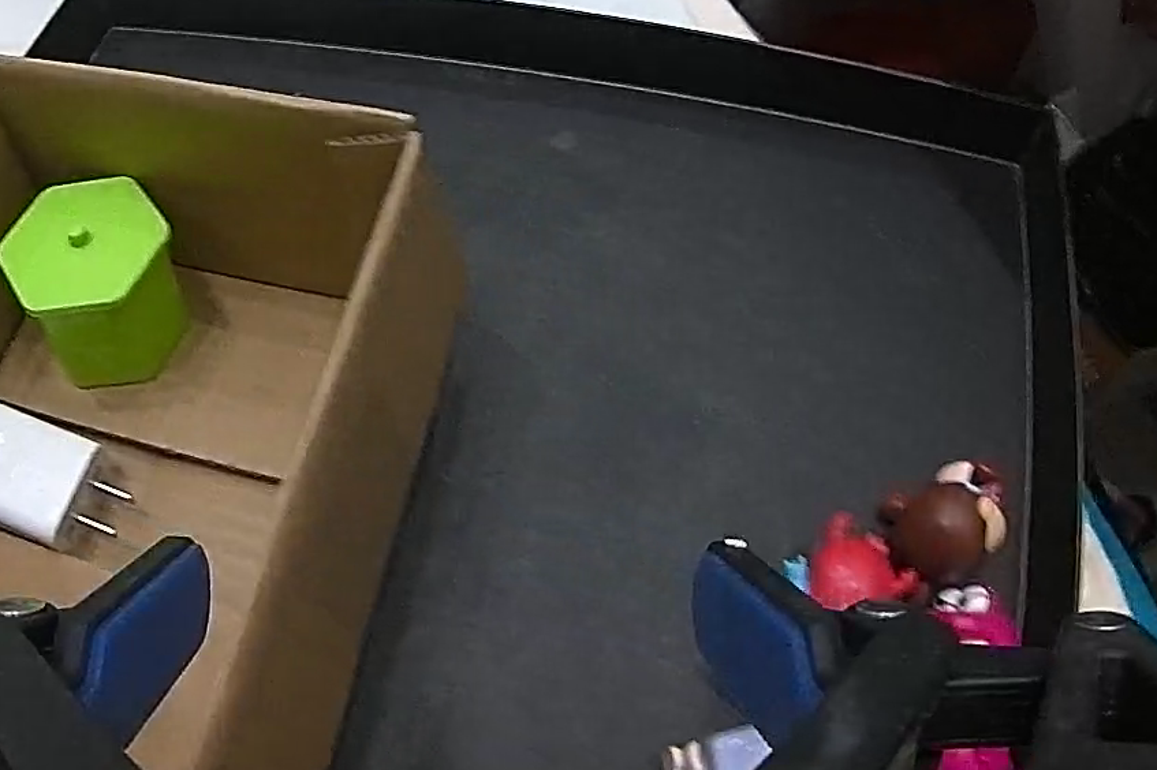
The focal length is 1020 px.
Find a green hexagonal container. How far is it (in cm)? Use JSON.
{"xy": [88, 264], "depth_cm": 30.9}
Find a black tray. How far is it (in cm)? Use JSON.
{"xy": [762, 281], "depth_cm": 36.3}
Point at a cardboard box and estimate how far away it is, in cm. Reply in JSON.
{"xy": [338, 190], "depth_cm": 30.6}
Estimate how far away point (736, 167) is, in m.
0.389
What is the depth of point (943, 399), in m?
0.335
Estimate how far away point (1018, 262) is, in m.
0.359
